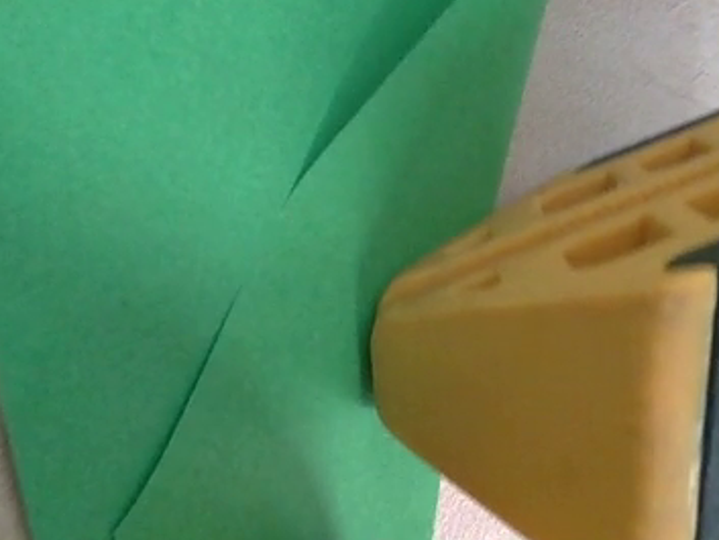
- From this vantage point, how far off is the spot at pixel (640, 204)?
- 8.6 cm
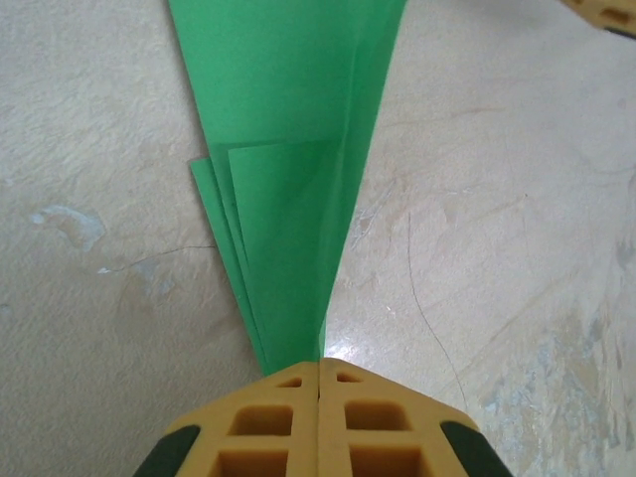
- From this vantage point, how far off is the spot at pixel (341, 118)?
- 13.5 cm
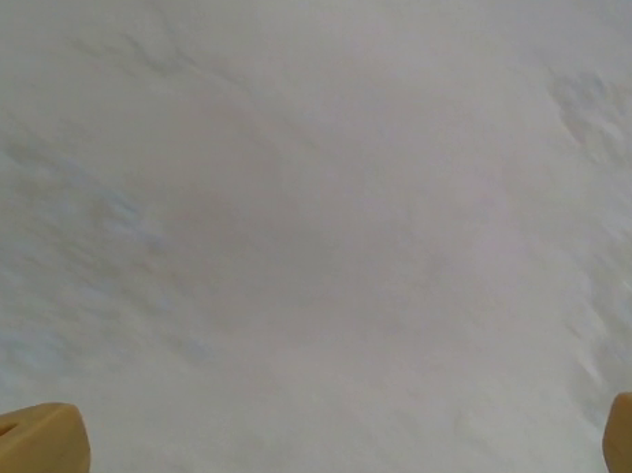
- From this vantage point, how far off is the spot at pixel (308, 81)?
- 32.7 cm
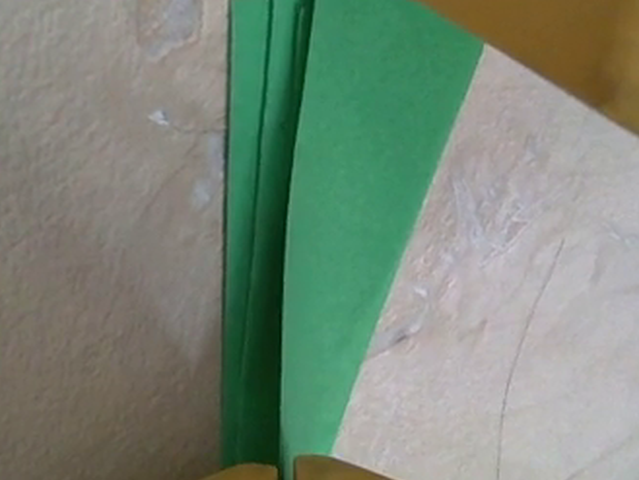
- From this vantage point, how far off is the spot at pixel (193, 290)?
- 8.9 cm
